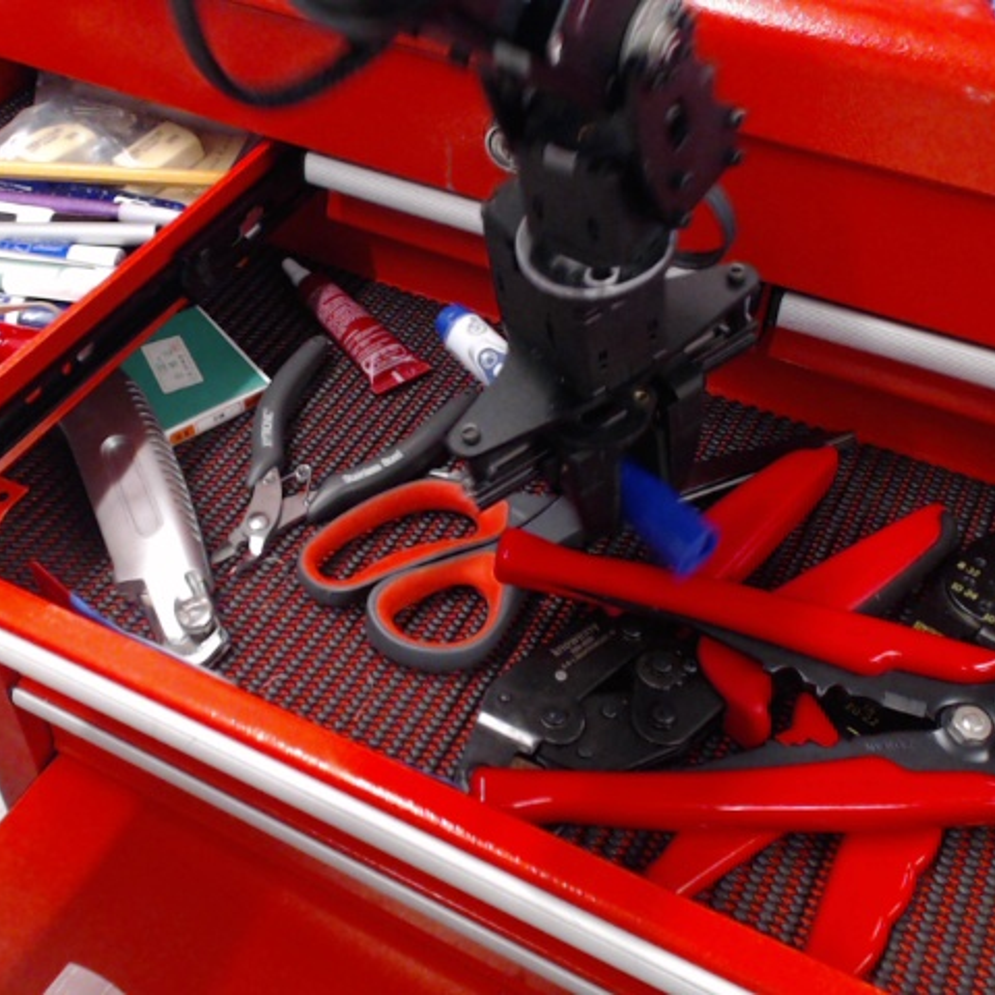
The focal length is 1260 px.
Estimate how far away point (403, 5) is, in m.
0.19
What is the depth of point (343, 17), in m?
0.20
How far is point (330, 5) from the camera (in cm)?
19.3
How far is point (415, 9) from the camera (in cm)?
19.1
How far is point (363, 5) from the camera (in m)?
0.19
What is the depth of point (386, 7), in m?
0.19
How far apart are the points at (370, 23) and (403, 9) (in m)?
0.008
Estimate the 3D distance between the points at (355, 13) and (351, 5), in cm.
0.1
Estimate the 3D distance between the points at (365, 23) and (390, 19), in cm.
0.5
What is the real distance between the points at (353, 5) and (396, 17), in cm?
0.7
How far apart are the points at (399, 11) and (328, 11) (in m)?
0.01
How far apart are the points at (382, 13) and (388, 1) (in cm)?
0.4
